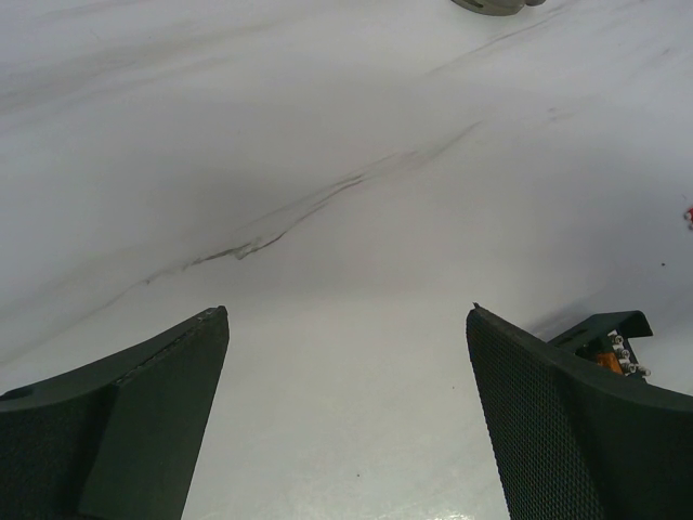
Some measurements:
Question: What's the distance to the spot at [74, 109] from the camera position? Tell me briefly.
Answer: 22.7 centimetres.

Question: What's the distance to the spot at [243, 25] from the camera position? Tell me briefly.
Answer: 26.4 centimetres.

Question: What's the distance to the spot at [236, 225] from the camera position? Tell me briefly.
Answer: 24.1 centimetres.

